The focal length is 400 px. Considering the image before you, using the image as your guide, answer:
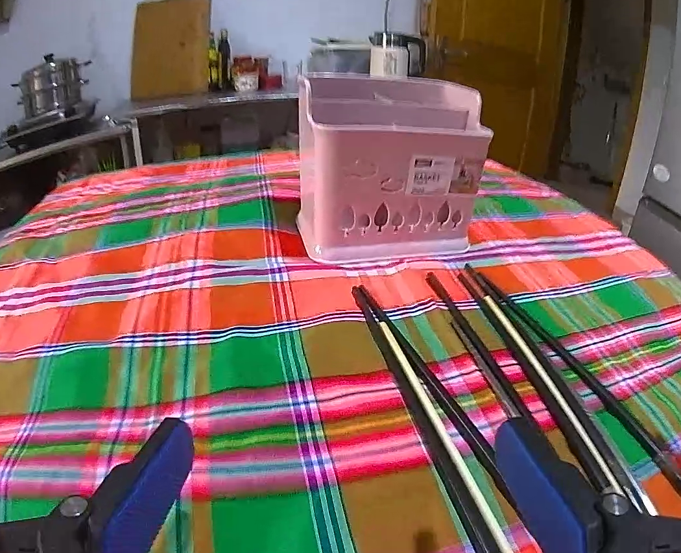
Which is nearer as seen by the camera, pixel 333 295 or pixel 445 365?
pixel 445 365

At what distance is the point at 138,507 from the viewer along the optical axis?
0.222ft

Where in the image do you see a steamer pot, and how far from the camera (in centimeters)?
[52, 83], 98.0 centimeters

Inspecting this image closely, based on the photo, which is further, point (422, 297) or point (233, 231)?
point (233, 231)

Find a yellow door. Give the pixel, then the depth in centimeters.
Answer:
(486, 6), 137.7 centimeters

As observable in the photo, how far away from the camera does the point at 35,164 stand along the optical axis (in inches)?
41.94

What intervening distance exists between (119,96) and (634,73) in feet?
13.031

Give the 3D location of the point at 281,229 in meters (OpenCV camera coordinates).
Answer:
(-0.055, -0.043, 0.365)

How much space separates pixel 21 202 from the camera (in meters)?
1.085

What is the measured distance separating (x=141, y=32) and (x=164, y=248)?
150.3cm

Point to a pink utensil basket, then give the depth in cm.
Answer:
(389, 174), 29.3 cm

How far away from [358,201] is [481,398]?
0.559ft

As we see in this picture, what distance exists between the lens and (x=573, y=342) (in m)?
0.243

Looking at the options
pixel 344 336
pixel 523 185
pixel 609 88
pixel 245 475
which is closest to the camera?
pixel 245 475

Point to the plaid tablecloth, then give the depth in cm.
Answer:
(155, 362), 21.5 cm

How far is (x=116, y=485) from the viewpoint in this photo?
0.068 m

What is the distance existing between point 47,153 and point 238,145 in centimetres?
79.1

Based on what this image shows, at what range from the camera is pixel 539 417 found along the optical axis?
0.190 meters

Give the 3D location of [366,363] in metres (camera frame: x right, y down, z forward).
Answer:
(0.015, 0.050, 0.225)

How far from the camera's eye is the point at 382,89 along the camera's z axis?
342mm

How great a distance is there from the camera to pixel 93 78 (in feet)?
4.204
